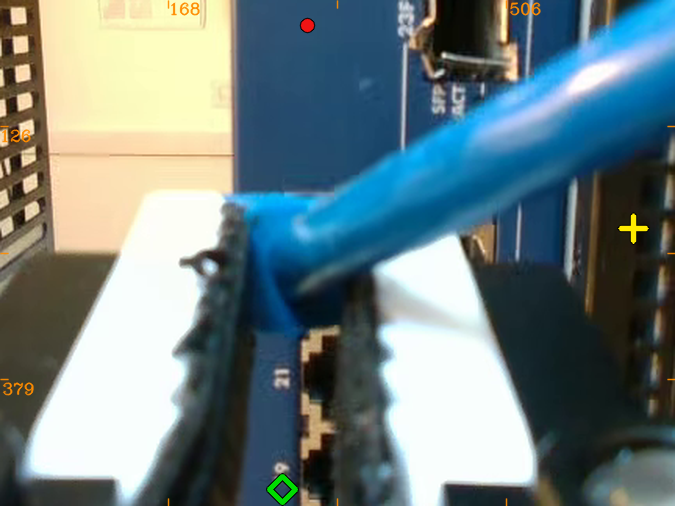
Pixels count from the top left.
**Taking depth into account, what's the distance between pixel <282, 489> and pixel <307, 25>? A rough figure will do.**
About 67 millimetres.

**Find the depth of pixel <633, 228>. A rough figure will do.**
That's 120 millimetres.

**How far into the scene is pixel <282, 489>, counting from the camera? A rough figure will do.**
Roughly 140 millimetres from the viewpoint.

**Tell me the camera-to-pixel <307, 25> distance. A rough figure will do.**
Somewhere near 123 millimetres.

